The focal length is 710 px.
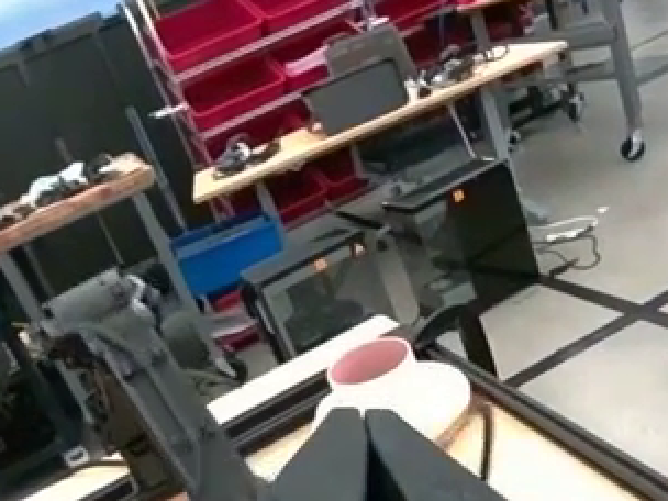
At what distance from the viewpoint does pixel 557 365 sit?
235.6 cm

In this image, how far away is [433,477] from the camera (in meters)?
0.079

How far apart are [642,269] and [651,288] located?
0.165 m

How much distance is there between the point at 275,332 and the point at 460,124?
1573 millimetres

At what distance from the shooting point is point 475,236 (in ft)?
9.510

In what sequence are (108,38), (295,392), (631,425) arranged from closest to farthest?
(295,392), (631,425), (108,38)

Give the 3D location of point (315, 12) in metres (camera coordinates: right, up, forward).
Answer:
(-0.107, 1.257, 3.894)

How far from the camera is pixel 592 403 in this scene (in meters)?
2.110

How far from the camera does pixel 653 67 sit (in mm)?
4313

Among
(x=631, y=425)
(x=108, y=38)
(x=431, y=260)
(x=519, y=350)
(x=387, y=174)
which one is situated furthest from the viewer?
(x=108, y=38)

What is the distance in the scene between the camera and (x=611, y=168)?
3.828 m

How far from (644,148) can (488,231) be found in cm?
148.5

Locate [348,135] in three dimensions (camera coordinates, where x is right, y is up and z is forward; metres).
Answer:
(0.058, 0.511, 3.261)

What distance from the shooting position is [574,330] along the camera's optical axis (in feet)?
8.246

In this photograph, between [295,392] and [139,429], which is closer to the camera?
[139,429]

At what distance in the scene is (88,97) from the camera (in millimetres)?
4291

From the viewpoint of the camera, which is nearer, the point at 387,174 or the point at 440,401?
the point at 440,401

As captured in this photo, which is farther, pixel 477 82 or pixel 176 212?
pixel 176 212

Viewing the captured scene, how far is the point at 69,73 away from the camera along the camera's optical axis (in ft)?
13.924

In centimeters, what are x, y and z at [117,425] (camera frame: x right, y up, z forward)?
(-24.4, -19.6, 77.3)

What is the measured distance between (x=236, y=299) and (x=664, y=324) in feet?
6.001

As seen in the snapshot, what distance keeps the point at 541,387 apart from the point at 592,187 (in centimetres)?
174.3
